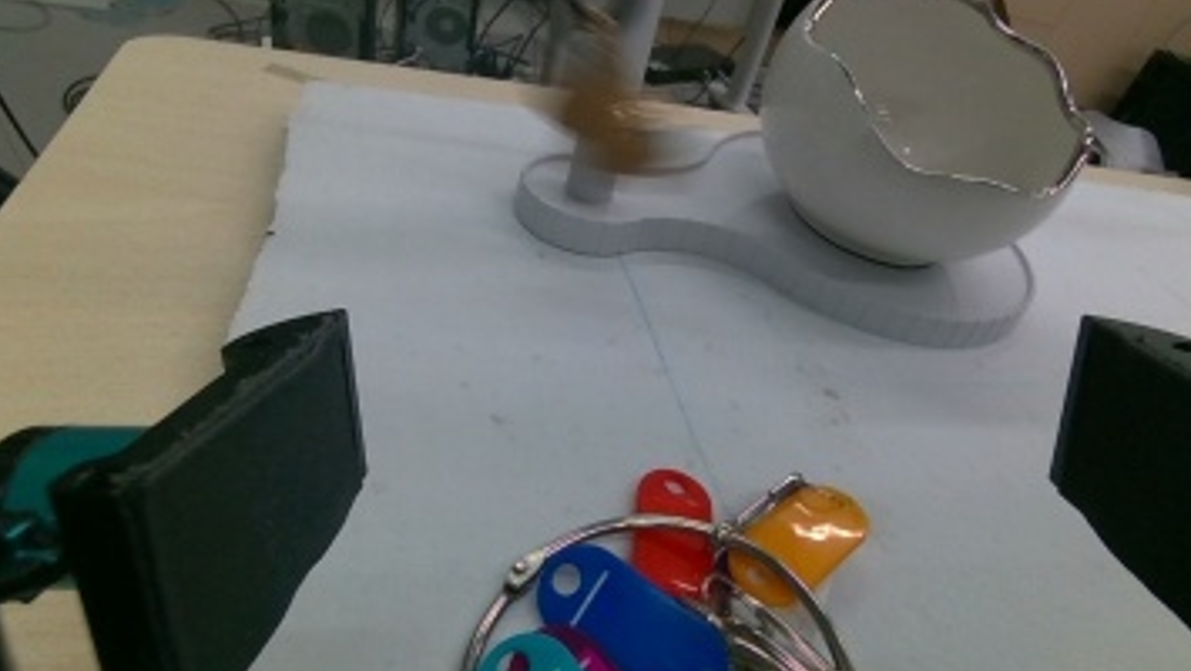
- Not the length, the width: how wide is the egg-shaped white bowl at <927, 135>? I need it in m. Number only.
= 0.126
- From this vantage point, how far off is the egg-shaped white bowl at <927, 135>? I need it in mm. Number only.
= 363
